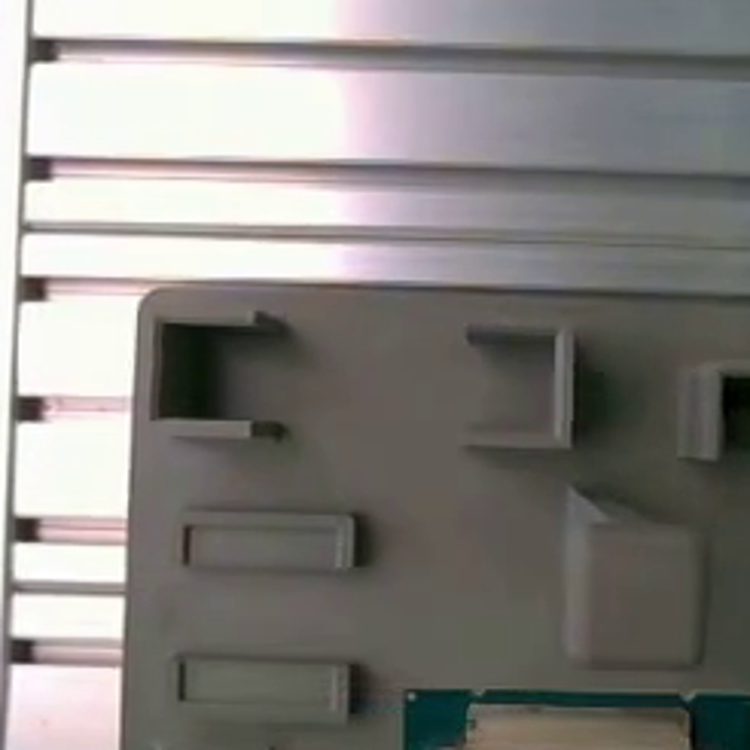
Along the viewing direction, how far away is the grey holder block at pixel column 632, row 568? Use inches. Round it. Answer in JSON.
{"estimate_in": 10}
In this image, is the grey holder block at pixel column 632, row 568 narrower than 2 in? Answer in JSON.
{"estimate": true}
